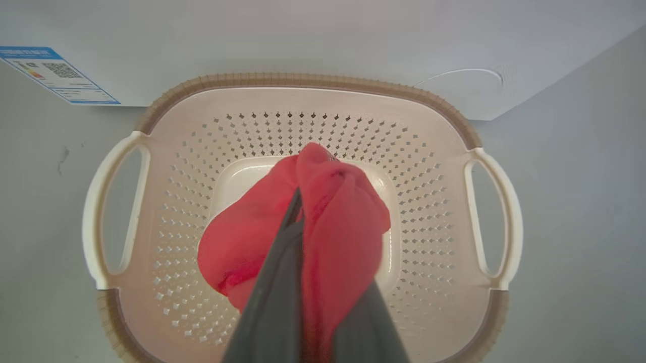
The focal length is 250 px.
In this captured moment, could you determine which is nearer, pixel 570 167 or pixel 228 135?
pixel 228 135

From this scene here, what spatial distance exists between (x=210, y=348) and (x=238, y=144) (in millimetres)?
213

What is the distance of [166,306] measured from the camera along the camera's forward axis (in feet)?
0.68

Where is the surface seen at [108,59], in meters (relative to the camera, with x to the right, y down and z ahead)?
(-0.216, -0.117, 0.240)

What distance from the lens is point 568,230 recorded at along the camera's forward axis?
369 mm

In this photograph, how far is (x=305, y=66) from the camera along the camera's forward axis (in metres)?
0.25

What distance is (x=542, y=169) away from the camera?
1.295 ft

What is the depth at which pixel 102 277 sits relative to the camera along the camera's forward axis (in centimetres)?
16.0

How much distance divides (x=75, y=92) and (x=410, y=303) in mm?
467

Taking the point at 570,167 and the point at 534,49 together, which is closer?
the point at 534,49

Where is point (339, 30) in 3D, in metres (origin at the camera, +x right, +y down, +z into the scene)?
(0.015, -0.123, 0.209)

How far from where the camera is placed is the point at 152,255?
209 mm

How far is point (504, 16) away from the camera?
194 millimetres

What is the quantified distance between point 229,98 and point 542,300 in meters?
0.48

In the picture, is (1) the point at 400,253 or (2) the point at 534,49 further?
(1) the point at 400,253

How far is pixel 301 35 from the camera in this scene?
0.701 feet

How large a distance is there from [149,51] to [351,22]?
0.19 m

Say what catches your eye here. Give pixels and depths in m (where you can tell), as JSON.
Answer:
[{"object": "red garment", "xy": [343, 227]}, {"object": "basket", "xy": [303, 79], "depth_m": 0.227}, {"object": "blue-edged sticker", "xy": [56, 76], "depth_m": 0.262}]
